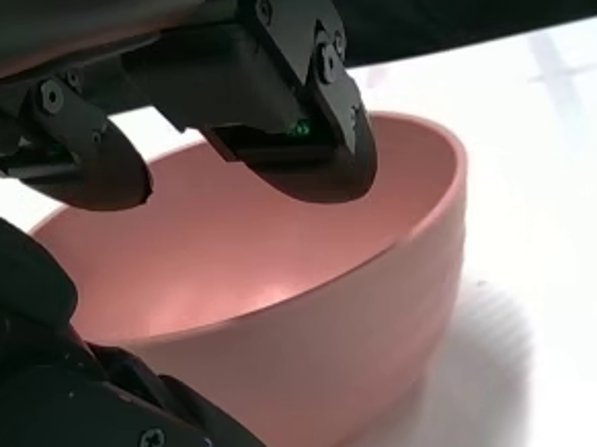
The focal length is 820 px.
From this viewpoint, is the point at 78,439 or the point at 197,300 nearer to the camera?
the point at 78,439

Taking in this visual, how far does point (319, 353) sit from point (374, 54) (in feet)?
2.348

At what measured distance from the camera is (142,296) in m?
0.237

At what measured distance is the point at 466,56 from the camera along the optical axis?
46.7 centimetres

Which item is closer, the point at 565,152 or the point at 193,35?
the point at 193,35

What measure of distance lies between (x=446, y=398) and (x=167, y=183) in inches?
3.90

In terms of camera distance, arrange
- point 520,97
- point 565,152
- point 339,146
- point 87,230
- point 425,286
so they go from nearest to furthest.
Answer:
point 339,146 < point 425,286 < point 87,230 < point 565,152 < point 520,97

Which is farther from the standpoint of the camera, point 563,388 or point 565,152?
point 565,152

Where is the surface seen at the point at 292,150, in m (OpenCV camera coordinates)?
(-0.001, -0.013, 0.142)

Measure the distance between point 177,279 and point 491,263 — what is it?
0.098 m

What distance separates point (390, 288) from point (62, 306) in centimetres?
7.2

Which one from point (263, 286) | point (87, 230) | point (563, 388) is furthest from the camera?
point (263, 286)

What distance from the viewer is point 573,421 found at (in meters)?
0.188

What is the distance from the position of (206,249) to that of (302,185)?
0.349ft

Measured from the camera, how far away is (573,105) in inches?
14.15

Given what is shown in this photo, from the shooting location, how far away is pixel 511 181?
30.8 cm

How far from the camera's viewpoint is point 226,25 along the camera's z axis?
0.115 meters

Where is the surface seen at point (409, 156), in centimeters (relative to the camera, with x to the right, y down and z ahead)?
(2.7, -1.7, 20.6)

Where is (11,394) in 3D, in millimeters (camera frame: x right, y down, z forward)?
(-32, 19, 89)

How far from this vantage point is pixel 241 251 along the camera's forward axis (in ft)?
0.826

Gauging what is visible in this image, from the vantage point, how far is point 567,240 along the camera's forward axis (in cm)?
26.1

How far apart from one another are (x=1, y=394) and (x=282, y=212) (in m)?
0.162

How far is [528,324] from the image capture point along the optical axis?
226mm
